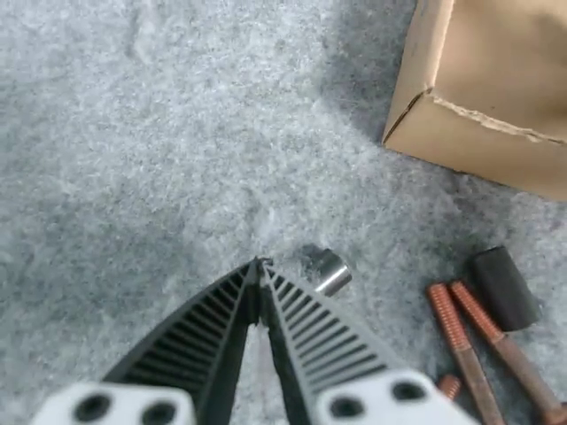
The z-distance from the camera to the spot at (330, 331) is 9.6 centimetres.
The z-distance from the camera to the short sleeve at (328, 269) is 16.1 centimetres.
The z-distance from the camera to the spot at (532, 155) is 15.6 centimetres.
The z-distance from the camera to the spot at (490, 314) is 16.6 centimetres.
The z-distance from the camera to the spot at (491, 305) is 16.4 centimetres.
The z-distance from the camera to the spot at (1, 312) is 16.2 centimetres.
